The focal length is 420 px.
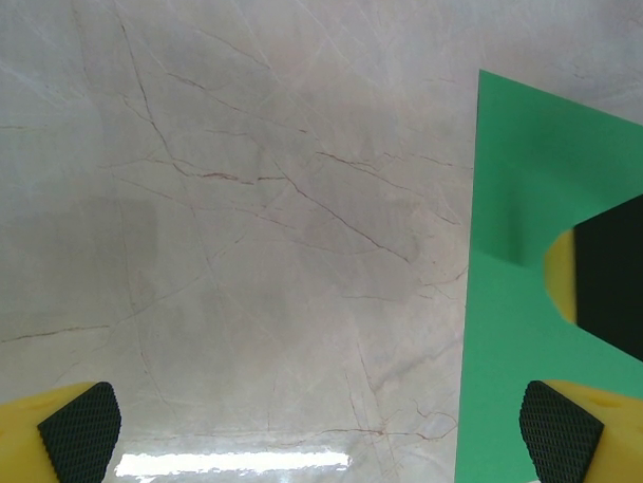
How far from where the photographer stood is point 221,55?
12.9 centimetres

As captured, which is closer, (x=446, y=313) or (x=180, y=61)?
(x=180, y=61)

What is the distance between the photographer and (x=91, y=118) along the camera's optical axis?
11.3cm

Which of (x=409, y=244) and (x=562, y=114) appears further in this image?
(x=562, y=114)

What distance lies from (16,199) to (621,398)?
144 mm

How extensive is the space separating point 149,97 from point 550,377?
8.51 inches

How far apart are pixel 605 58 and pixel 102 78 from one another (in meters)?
0.245

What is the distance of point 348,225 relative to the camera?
0.497 feet

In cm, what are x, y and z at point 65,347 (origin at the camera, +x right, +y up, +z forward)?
(-7.0, -2.9, 11.1)

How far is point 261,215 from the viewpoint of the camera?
13.6 cm

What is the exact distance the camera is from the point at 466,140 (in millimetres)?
178

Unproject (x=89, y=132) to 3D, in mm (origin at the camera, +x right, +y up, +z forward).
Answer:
(-64, 30, 113)

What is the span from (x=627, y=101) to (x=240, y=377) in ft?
0.832

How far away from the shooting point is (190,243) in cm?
12.6

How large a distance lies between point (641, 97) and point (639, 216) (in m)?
0.155

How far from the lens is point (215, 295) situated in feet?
0.425

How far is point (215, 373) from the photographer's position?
130 millimetres

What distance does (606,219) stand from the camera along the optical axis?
14.1cm

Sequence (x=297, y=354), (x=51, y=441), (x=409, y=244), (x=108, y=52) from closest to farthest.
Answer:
(x=51, y=441), (x=108, y=52), (x=297, y=354), (x=409, y=244)

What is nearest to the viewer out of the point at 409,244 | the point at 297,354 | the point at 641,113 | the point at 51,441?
the point at 51,441

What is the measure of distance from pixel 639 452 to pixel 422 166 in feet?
0.401

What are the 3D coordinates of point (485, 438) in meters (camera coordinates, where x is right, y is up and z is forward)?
(0.074, -0.088, 0.185)

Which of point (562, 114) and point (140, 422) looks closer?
point (140, 422)
